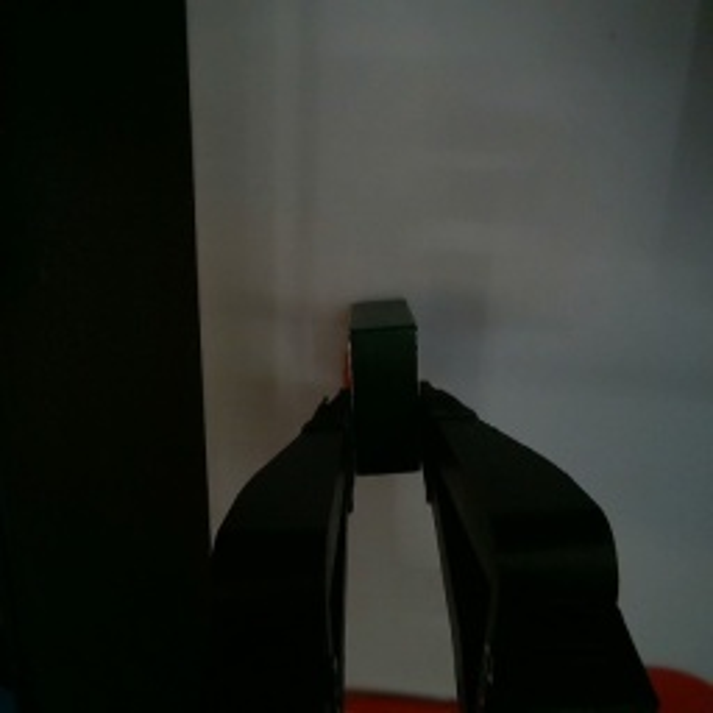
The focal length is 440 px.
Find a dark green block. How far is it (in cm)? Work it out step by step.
Pixel: (382, 338)
Edges: (352, 387), (416, 386)
Size in pixels = sqrt((416 - 352)^2 + (387 - 386)^2) = 64 px
Actual size: about 1.8 cm
Depth = focal length * actual size / size in pixels = 440 * 1.8 / 64 = 12.4 cm
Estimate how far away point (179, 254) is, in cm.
16.8
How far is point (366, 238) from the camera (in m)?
0.164
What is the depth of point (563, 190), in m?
0.155
